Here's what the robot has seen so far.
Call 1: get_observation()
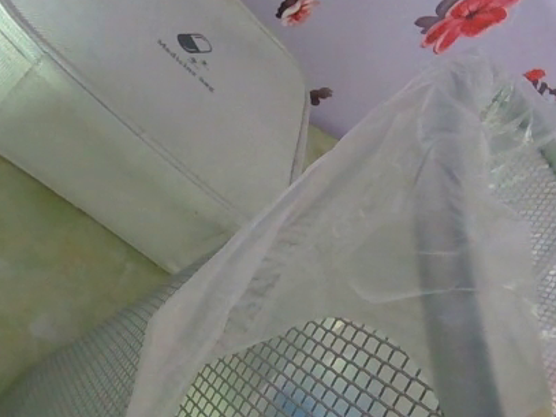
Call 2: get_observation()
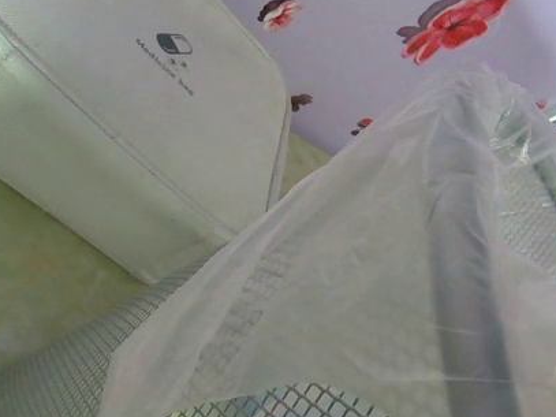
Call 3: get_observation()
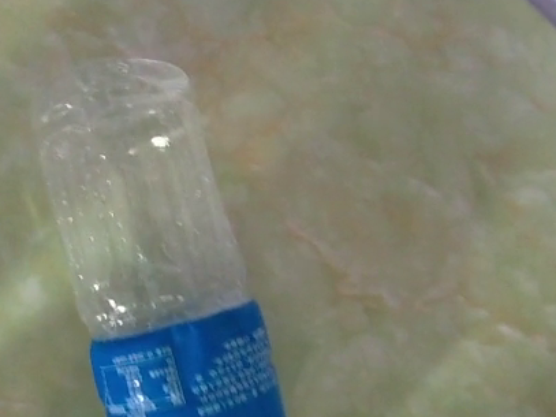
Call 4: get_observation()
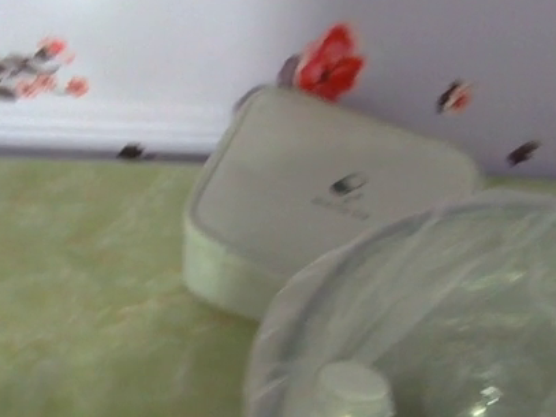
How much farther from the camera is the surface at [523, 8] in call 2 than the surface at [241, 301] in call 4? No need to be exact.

5 in

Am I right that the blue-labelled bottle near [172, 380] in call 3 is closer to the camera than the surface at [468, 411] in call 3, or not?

yes

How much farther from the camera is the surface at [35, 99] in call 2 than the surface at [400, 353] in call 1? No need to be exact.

8 in

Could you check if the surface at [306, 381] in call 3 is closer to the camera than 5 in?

no

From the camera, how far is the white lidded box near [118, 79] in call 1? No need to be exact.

13 in

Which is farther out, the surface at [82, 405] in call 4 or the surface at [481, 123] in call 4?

the surface at [481, 123] in call 4

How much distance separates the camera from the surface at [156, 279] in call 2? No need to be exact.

15 in

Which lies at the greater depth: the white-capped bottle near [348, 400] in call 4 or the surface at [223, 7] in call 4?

the surface at [223, 7] in call 4

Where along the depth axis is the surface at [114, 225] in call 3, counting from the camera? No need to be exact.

7 in

